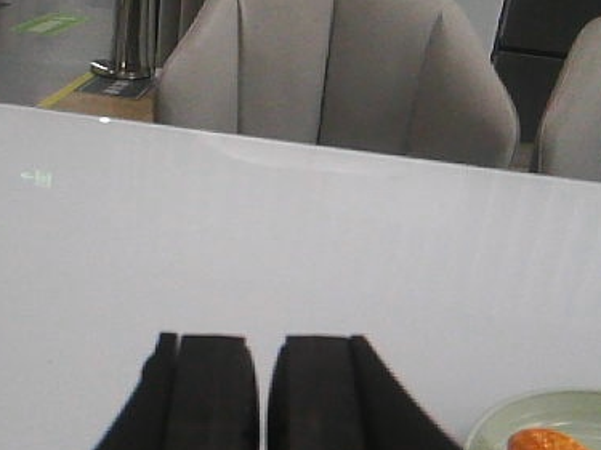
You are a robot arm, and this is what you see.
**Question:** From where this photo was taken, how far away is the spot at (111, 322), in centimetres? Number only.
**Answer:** 49.0

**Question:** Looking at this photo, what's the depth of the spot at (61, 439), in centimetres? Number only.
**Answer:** 38.6

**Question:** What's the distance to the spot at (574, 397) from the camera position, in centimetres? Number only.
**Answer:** 43.3

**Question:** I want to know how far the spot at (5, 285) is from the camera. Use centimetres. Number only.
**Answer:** 51.1

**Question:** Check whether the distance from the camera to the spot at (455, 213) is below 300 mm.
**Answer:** No

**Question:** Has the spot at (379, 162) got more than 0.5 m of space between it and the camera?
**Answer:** Yes

